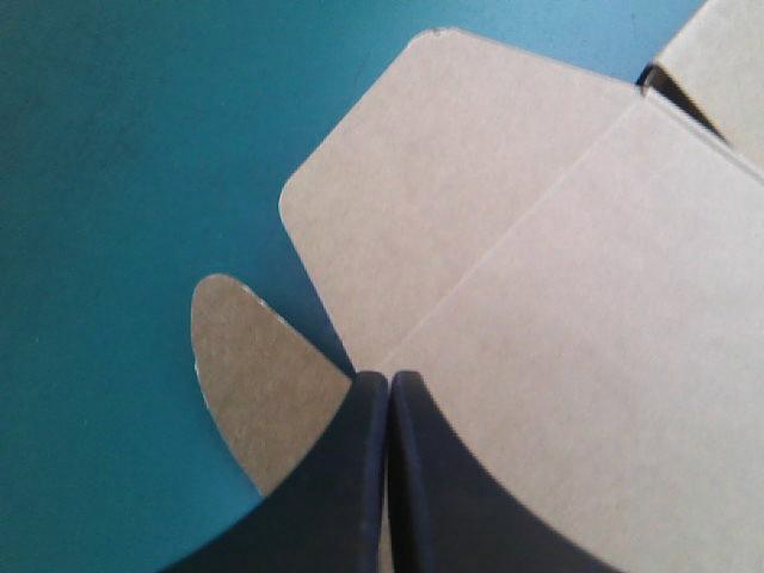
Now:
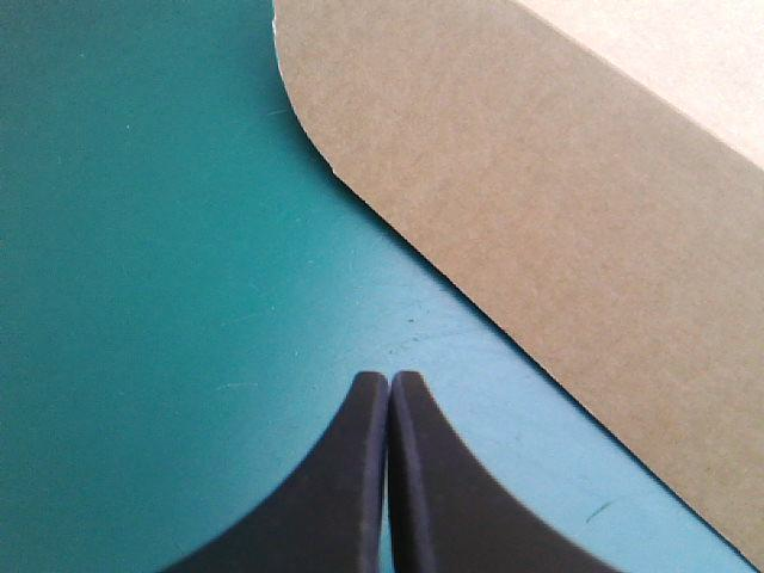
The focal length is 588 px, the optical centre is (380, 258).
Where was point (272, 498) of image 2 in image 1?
on the gripper
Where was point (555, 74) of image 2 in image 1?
hidden
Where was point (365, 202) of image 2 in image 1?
hidden
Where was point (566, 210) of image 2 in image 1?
out of view
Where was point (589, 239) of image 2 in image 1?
out of view
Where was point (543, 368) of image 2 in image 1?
out of view
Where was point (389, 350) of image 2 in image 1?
out of view
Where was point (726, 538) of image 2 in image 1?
out of view
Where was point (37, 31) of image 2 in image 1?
out of view
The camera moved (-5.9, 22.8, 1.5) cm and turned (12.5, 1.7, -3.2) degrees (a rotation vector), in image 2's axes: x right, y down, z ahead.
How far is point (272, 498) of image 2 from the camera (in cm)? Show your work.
Match in image 1: it moves with the camera, so can't triangulate
Estimated depth ≈ 7.5 cm
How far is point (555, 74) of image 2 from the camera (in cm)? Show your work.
Match in image 1: hidden, so can't triangulate
Estimated depth ≈ 21.5 cm
